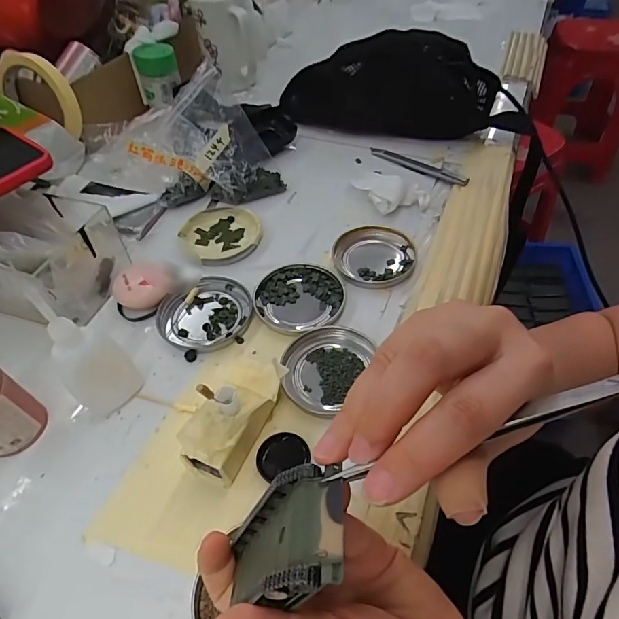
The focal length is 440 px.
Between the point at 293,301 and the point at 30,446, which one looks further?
the point at 293,301

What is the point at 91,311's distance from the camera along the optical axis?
1.305ft

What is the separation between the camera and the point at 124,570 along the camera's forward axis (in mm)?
266

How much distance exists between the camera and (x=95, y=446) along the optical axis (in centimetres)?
31.9

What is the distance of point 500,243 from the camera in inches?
17.09

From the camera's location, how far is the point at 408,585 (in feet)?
0.64

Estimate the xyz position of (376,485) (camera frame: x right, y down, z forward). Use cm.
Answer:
(2.4, 6.2, 15.0)

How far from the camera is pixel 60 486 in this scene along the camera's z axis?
0.30 m

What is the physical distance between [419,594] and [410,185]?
384mm

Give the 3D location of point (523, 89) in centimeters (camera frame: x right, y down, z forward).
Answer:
(31.9, -32.6, 64.5)

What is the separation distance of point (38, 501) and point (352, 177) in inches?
16.38

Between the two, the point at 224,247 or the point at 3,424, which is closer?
the point at 3,424

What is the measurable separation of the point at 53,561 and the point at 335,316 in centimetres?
25.5

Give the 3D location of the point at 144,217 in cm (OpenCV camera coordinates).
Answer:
(-17.1, -9.5, 47.7)

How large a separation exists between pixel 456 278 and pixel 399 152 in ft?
0.72

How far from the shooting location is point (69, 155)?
53.4cm

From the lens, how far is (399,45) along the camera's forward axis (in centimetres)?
53.5

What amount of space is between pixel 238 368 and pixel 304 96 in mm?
415

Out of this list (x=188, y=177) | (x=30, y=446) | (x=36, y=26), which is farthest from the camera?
(x=36, y=26)

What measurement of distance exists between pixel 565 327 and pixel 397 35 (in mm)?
401

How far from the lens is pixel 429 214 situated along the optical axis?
18.30 inches

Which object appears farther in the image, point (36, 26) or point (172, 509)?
point (36, 26)

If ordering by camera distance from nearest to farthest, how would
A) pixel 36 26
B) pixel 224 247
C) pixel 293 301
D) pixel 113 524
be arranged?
1. pixel 113 524
2. pixel 293 301
3. pixel 224 247
4. pixel 36 26
